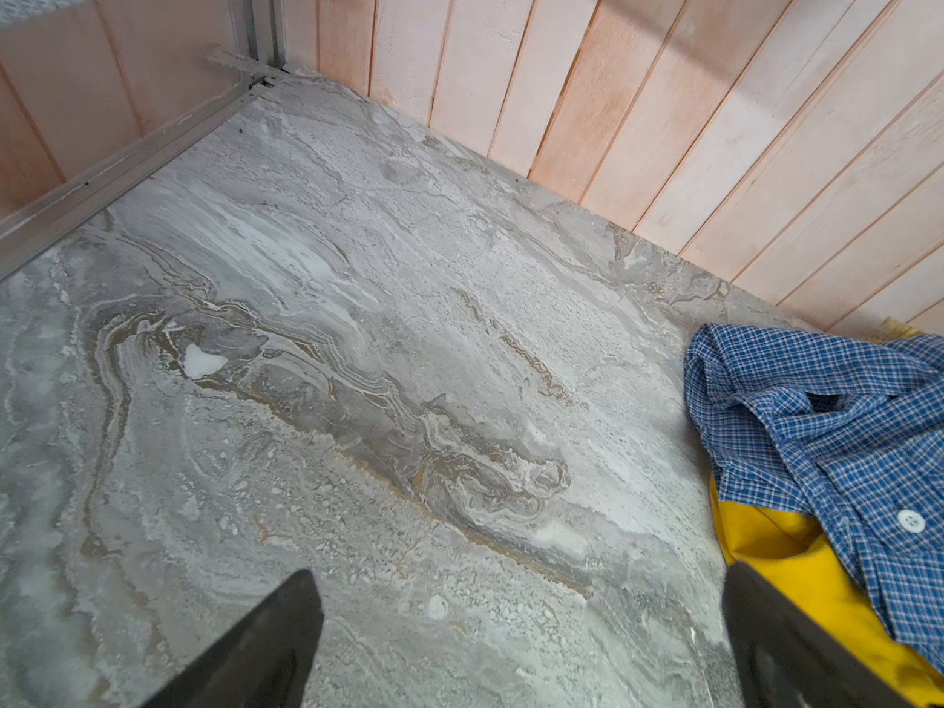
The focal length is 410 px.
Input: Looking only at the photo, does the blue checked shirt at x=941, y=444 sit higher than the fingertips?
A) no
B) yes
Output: B) yes
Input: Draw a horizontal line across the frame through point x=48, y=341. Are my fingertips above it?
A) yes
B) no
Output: B) no
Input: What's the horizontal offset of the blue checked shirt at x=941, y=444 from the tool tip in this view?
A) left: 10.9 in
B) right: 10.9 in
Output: B) right: 10.9 in
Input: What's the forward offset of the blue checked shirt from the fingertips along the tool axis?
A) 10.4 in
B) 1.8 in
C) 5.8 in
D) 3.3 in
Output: C) 5.8 in
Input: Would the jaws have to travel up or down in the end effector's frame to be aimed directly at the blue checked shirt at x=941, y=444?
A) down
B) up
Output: A) down
